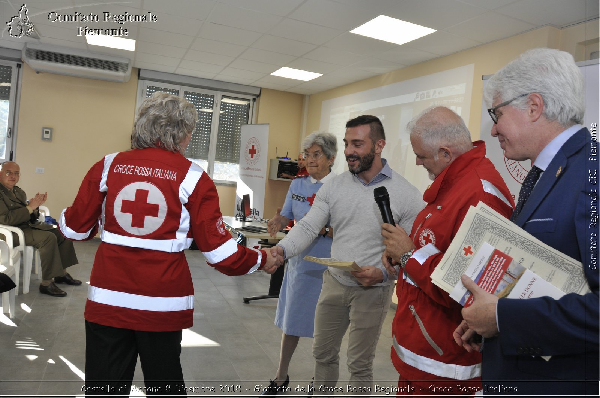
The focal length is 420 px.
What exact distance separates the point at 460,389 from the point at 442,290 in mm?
365

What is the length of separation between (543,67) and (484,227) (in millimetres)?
434

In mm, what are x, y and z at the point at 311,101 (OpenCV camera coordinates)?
(253, -2090, 8945)

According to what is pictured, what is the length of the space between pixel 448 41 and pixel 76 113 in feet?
21.4

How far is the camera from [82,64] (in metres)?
7.14

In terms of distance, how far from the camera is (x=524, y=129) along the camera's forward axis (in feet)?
3.55

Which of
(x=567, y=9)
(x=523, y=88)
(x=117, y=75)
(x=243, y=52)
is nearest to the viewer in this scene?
(x=523, y=88)

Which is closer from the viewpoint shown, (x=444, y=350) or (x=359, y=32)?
(x=444, y=350)

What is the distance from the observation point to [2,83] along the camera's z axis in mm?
7422

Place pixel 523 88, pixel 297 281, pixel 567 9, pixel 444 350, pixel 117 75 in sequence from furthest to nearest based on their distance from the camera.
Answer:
pixel 117 75, pixel 567 9, pixel 297 281, pixel 444 350, pixel 523 88

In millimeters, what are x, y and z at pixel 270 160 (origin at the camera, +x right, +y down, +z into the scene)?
(-615, -810, 8836)

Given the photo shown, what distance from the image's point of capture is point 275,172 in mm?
8617

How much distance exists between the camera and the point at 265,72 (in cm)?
739

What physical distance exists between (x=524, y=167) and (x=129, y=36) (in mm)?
5344

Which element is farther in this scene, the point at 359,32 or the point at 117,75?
the point at 117,75

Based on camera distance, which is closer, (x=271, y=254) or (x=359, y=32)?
(x=271, y=254)

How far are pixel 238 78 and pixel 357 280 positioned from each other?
21.7 ft

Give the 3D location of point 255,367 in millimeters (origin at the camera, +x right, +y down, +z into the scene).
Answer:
(-336, 1278, 3152)

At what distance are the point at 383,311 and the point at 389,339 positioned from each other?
2.13 m

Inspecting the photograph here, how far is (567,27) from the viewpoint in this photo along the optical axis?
13.5 feet

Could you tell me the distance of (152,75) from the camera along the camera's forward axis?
26.3ft

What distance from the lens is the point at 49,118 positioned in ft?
24.8

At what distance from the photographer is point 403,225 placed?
226 centimetres
